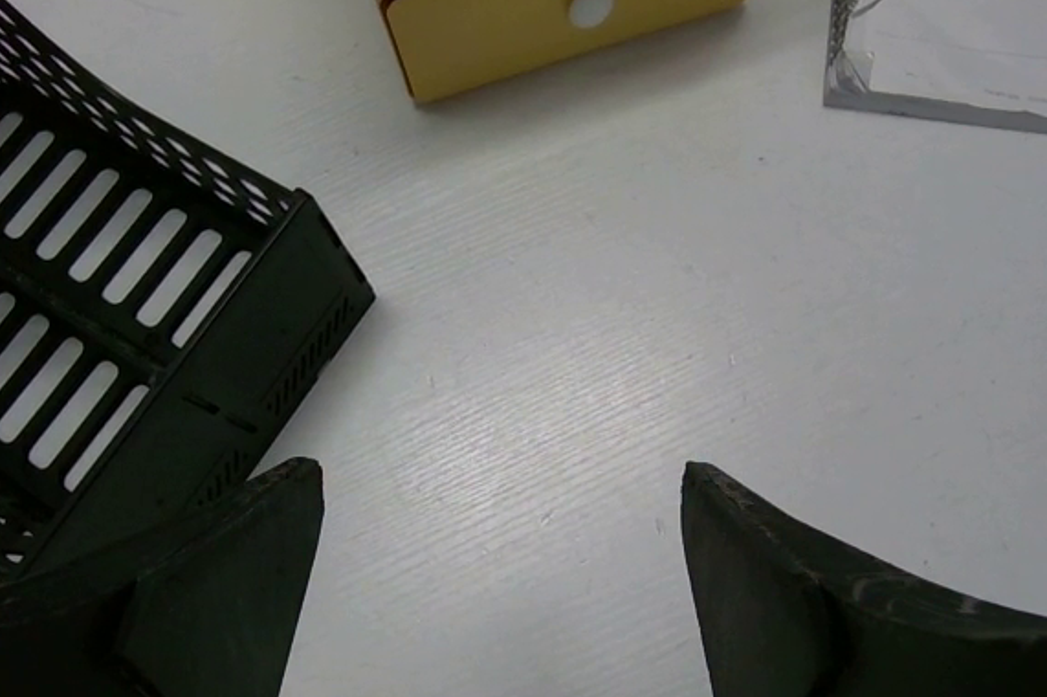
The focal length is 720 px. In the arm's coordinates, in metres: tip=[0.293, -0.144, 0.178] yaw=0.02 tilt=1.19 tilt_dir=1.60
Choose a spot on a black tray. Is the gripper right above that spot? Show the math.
Black tray: pixel (98, 281)
Spot straight below the gripper: (528, 554)
Error right in the image ≈ -0.216 m
Error up in the image ≈ 0.134 m
Image right, in the arm's axes = (cos(yaw), sin(yaw)) = (cos(0.02), sin(0.02)) = (1.000, 0.020)
Image up, in the arm's axes = (-sin(yaw), cos(yaw)) = (-0.020, 1.000)
Move = error right · image right + error up · image up = -0.216 · (1.000, 0.020) + 0.134 · (-0.020, 1.000) = (-0.219, 0.130) m
New position = tip + move = (0.293, -0.144) + (-0.219, 0.130) = (0.074, -0.014) m
Distance to move = √((-0.219)² + 0.130²) = 0.255 m
Lined up (within 0.02 m)? 0.255 ≥ 0.02, so no
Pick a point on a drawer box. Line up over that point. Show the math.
Drawer box: pixel (556, 15)
Spot straight below the gripper: (528, 554)
Error right in the image ≈ 0.016 m
Error up in the image ≈ 0.249 m
Image right, in the arm's axes = (cos(yaw), sin(yaw)) = (cos(0.02), sin(0.02)) = (1.000, 0.020)
Image up, in the arm's axes = (-sin(yaw), cos(yaw)) = (-0.020, 1.000)
Move = error right · image right + error up · image up = 0.016 · (1.000, 0.020) + 0.249 · (-0.020, 1.000) = (0.011, 0.249) m
New position = tip + move = (0.293, -0.144) + (0.011, 0.249) = (0.304, 0.105) m
Distance to move = √(0.011² + 0.249²) = 0.249 m
Already lined up (within 0.02 m)? 0.249 ≥ 0.02, so no
